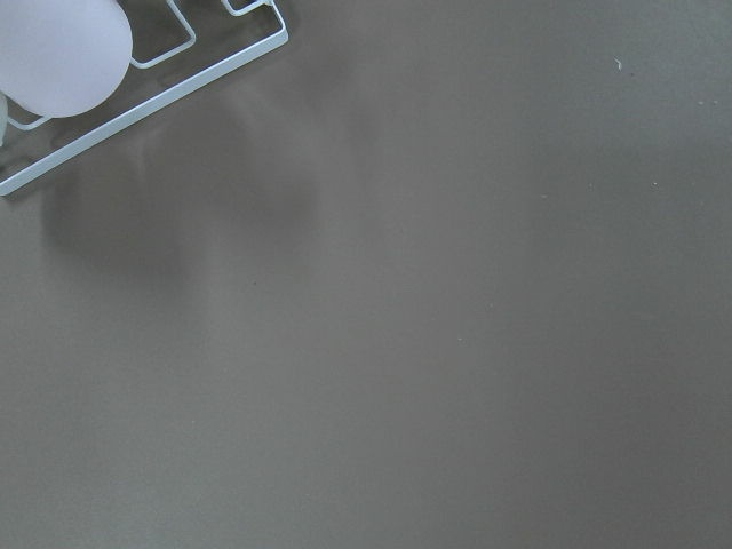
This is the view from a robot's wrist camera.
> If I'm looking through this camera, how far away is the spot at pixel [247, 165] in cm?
~36 cm
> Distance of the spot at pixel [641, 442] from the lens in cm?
~34 cm
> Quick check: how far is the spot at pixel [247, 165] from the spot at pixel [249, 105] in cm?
~4 cm
